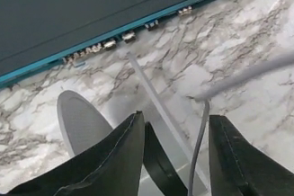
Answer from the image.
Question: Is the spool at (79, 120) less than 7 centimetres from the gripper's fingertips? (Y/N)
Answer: N

